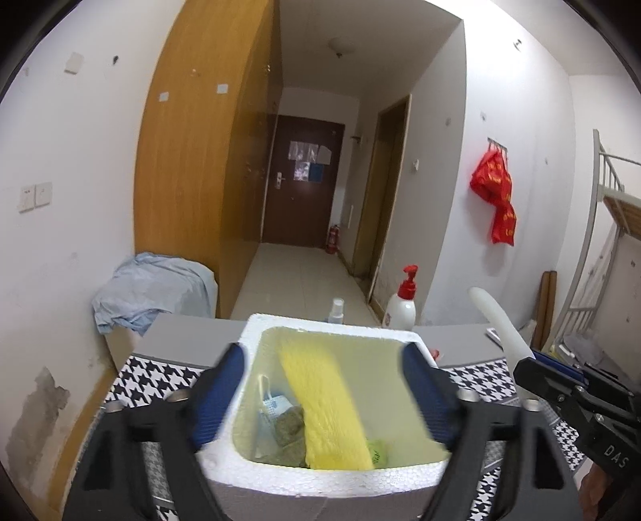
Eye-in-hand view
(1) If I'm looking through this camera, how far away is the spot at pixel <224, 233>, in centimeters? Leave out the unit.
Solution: 134.3
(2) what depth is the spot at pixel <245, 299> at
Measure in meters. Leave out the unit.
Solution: 2.105
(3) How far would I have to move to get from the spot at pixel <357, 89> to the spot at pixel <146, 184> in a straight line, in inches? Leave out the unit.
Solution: 124.6
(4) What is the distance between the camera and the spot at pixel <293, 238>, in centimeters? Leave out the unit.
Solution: 388.5
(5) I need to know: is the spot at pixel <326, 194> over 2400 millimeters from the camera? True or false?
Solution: true
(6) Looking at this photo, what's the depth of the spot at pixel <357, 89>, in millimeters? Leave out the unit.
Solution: 2771
